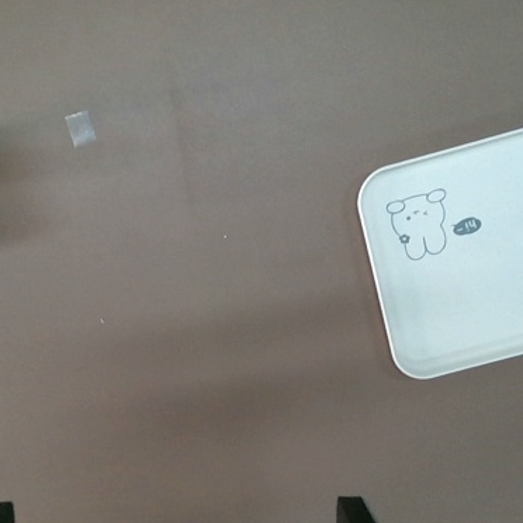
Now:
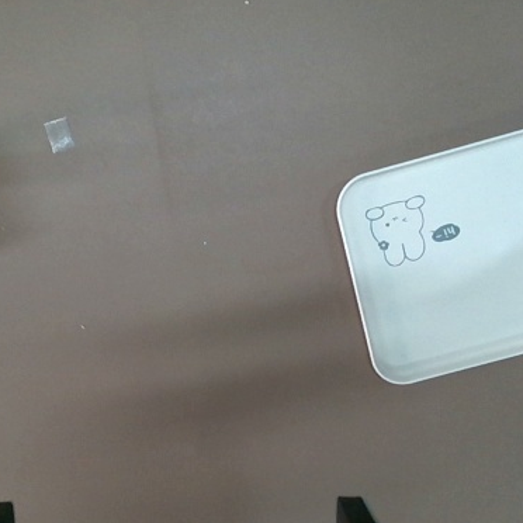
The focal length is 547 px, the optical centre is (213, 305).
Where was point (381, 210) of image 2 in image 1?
[402, 203]
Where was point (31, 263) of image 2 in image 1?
[51, 257]
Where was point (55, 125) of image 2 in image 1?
[76, 119]
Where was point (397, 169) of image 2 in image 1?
[418, 162]
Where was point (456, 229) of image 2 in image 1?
[477, 223]
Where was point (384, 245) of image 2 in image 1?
[405, 238]
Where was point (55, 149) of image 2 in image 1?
[76, 143]
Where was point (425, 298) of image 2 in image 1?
[446, 292]
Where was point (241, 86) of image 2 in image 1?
[262, 79]
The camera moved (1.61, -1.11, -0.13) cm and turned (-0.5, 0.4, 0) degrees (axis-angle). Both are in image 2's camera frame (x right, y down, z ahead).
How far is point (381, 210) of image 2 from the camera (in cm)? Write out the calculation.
Same point in image 1: (402, 203)
Lens distortion: small
With the camera's turn undone = (402, 203) rotated by (0.5, -0.4, 0) degrees = (398, 198)
Disparity in x = 398 - 381 = 17 px
Pixels from centre = 398 - 213 = 185 px
Depth = (focal length * move right - pixels from centre * move ahead) / disparity = (547 * 1.61 - 185 * (-0.13)) / 17 = (880.67 - (-24.05)) / 17 = 904.72 / 17 = 53.2 cm
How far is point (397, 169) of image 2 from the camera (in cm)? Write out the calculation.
Same point in image 1: (418, 162)
Lens distortion: small
With the camera's turn undone = (418, 162) rotated by (0.5, -0.4, 0) degrees = (414, 157)
Disparity in x = 414 - 397 = 17 px
Pixels from centre = 414 - 213 = 201 px
Depth = (focal length * move right - pixels from centre * move ahead) / disparity = (547 * 1.61 - 201 * (-0.13)) / 17 = (880.67 - (-26.13)) / 17 = 906.8 / 17 = 53.3 cm
